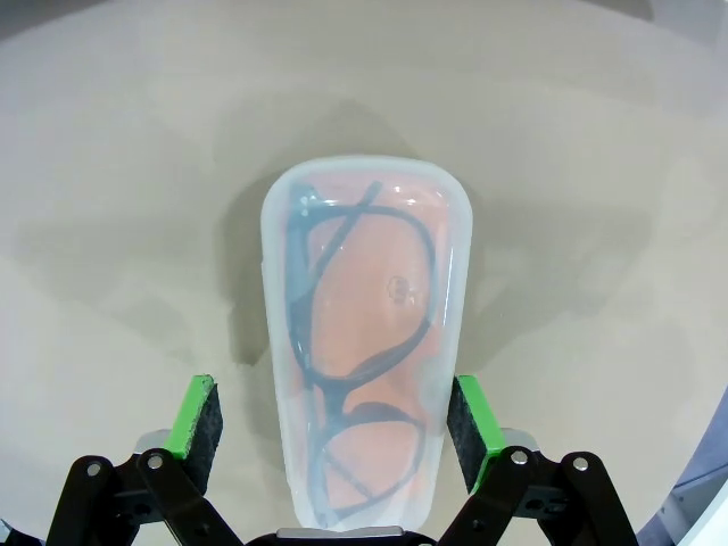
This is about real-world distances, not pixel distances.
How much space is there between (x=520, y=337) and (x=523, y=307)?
0.013 m

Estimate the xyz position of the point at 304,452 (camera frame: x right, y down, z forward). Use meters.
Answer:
(-0.022, 0.063, 0.142)

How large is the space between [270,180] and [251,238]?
0.021m

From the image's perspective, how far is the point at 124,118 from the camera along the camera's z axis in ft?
0.392

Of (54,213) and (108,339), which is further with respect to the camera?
(108,339)

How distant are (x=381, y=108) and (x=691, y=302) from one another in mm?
170

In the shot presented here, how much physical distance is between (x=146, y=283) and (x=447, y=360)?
0.115m

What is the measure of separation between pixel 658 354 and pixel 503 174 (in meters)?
0.128

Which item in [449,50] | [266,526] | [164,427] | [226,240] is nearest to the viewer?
[449,50]

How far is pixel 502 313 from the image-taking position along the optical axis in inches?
6.01

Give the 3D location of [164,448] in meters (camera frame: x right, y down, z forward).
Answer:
(-0.054, 0.045, 0.095)

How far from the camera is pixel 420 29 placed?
0.372ft

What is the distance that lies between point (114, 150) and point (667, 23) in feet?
0.719

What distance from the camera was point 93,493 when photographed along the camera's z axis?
71mm

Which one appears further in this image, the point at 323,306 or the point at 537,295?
the point at 537,295

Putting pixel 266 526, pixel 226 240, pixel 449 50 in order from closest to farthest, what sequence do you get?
pixel 449 50, pixel 226 240, pixel 266 526

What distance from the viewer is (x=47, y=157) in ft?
0.399

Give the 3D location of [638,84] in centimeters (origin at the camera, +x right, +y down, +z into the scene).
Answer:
(10.4, -7.4, 11.9)

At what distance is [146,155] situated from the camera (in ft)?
0.410

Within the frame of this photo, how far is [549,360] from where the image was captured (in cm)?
16.3

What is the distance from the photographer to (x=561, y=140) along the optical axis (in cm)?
12.8

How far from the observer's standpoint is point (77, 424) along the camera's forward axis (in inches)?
6.77

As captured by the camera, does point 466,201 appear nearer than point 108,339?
Yes
